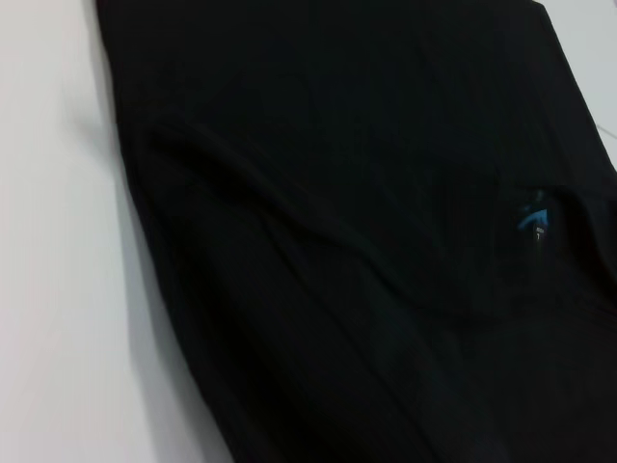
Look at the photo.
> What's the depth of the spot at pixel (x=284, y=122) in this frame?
0.282 m
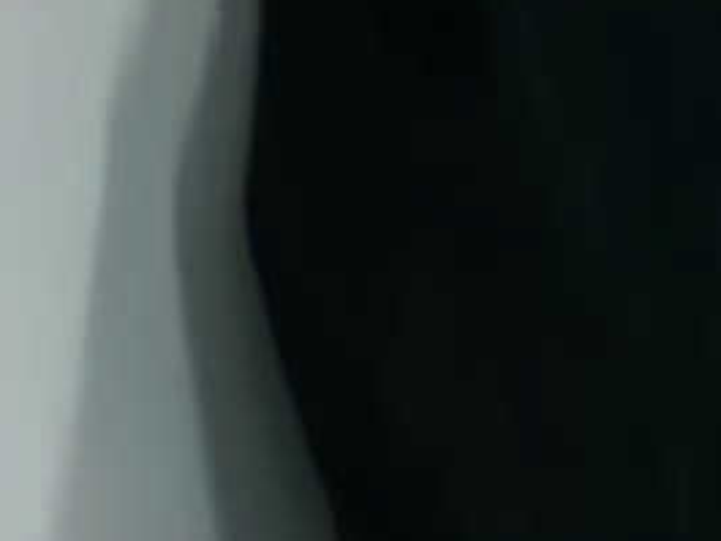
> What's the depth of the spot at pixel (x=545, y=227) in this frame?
0.207 m
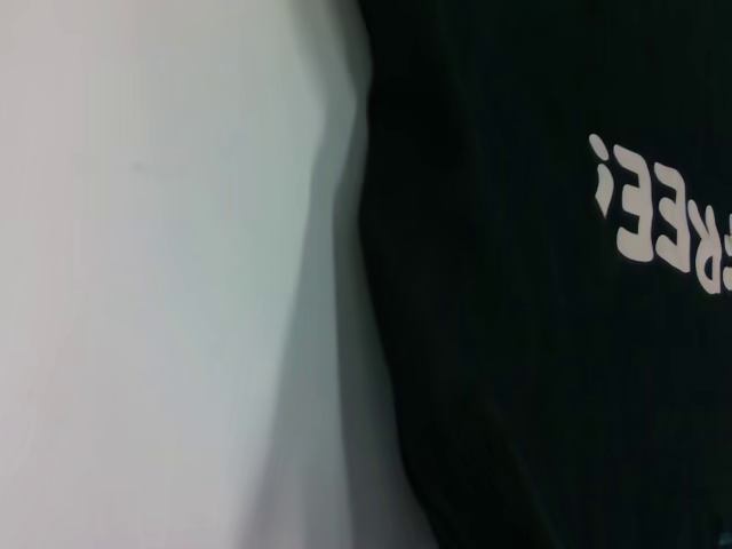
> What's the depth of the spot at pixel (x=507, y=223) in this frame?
0.239 m
